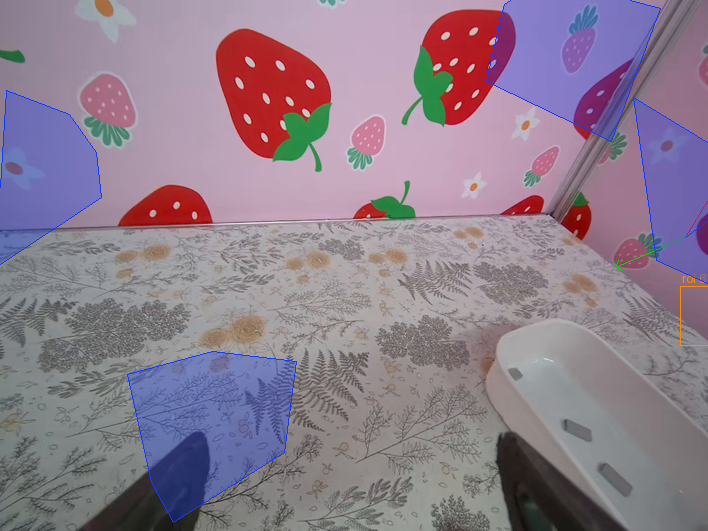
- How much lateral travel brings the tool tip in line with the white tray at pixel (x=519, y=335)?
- 20.6 centimeters right
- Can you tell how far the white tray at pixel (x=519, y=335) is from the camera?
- 36.8 centimeters
